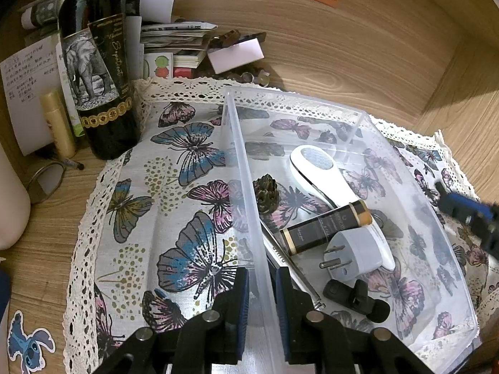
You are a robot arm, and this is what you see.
The grey plug adapter sits toward which compass direction, east or west, if this photo was taken with the camera level and looking south?
west
Would the centre of the photo get closer to the grey plug adapter if the grey plug adapter were nudged slightly leftward?
yes
